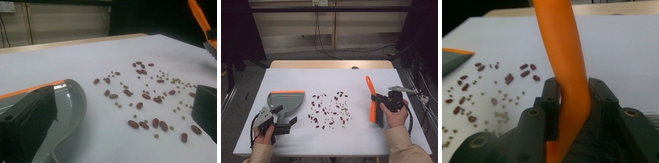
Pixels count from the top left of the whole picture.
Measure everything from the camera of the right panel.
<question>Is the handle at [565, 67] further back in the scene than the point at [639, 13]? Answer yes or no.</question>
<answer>No.</answer>
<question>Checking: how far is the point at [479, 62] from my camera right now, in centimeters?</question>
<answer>Depth: 34 cm.</answer>
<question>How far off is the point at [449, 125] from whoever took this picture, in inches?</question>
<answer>10 in or so.</answer>
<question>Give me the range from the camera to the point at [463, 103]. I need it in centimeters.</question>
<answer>Roughly 27 cm.</answer>
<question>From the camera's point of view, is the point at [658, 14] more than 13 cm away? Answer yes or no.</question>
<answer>Yes.</answer>
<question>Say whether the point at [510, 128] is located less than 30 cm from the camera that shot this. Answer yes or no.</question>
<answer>Yes.</answer>
